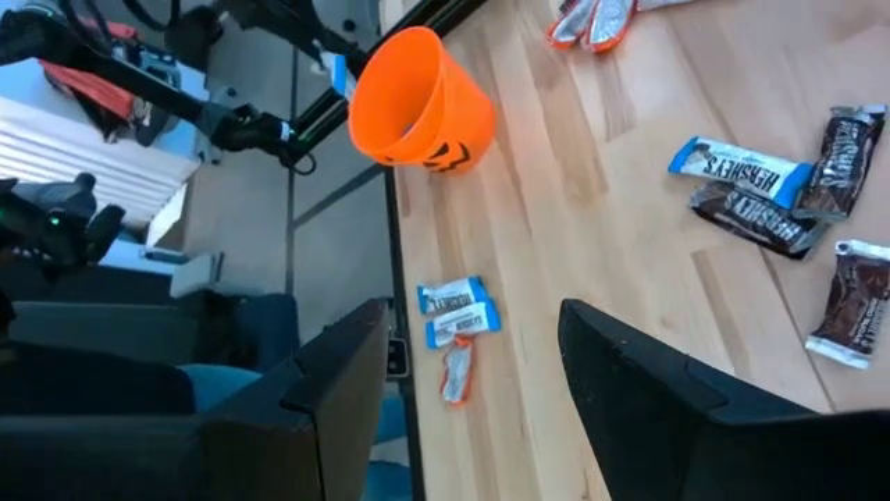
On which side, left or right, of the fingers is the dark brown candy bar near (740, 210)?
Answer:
right
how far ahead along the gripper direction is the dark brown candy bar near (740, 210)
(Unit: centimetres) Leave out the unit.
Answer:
21.9
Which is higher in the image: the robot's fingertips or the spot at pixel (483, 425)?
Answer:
the robot's fingertips
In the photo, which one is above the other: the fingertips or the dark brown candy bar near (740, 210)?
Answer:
the dark brown candy bar near (740, 210)
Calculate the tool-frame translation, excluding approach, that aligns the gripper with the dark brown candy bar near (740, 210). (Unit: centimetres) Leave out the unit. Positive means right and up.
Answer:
20.5, -3.4
